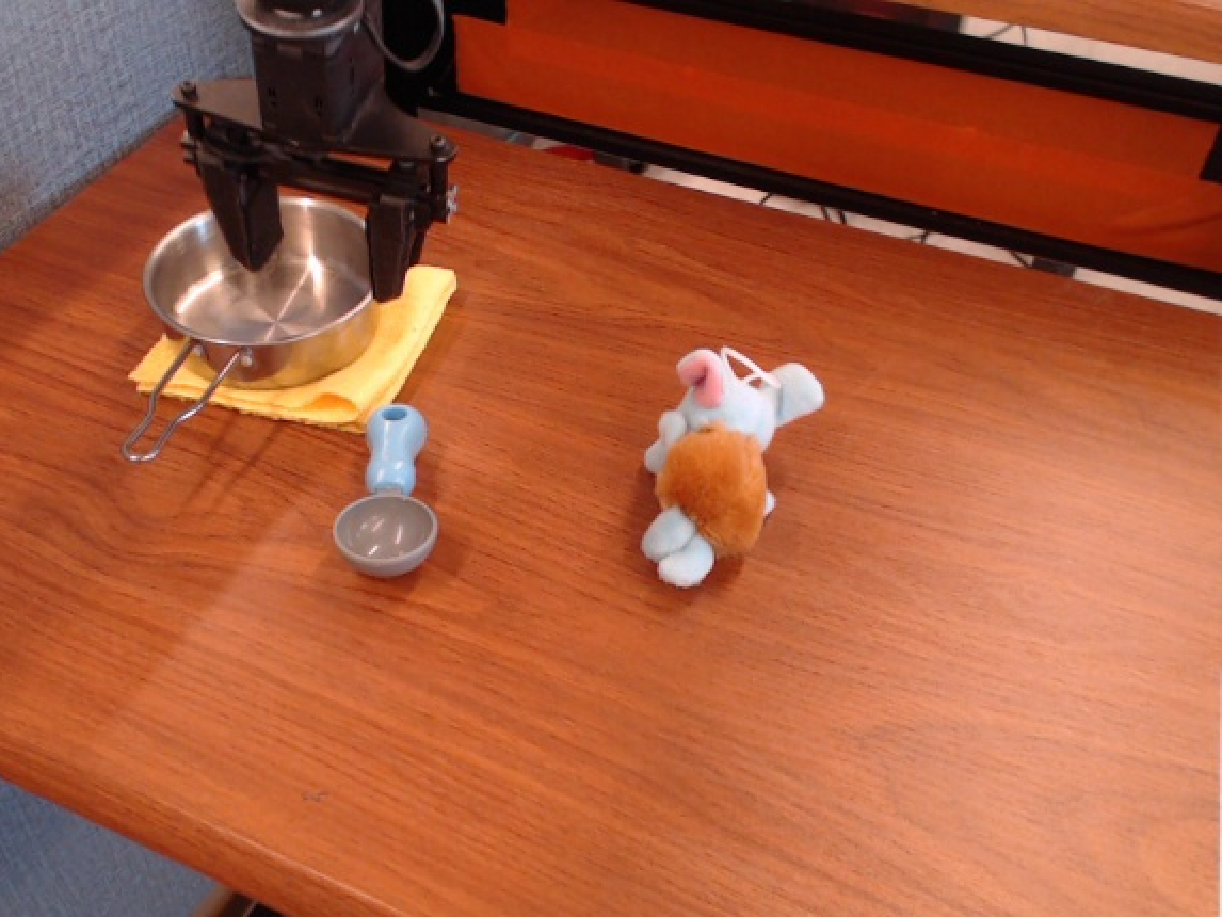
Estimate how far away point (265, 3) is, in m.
0.403
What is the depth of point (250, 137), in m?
0.469
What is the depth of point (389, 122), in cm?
44.9
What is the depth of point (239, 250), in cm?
48.8
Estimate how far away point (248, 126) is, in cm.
44.5
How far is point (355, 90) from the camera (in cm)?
44.0
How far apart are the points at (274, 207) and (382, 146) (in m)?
0.076
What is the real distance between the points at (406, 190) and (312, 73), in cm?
5.1
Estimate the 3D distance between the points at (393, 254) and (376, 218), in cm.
1.6
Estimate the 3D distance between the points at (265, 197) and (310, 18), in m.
0.097
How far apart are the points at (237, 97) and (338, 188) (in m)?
0.046
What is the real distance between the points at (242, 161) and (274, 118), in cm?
2.9
